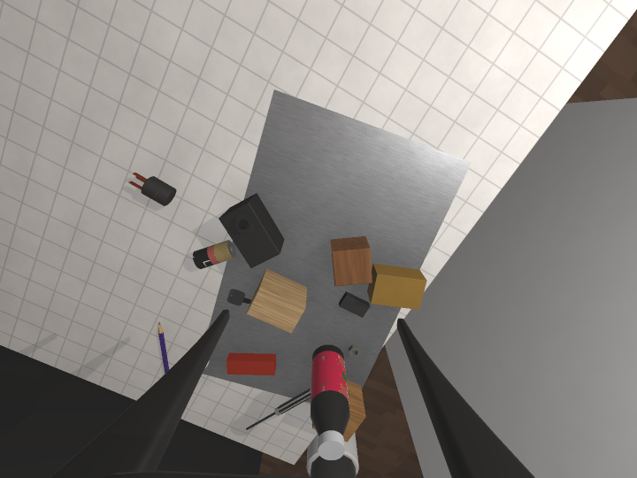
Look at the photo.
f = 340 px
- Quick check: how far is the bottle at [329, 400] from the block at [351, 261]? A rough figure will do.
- 173 millimeters.
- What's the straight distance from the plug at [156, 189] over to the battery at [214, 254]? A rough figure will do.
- 106 millimeters.
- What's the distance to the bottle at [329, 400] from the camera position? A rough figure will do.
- 412 millimeters.
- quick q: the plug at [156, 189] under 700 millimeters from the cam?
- Yes.
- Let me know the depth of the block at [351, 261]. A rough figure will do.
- 418 millimeters.
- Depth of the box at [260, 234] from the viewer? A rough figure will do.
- 398 millimeters.
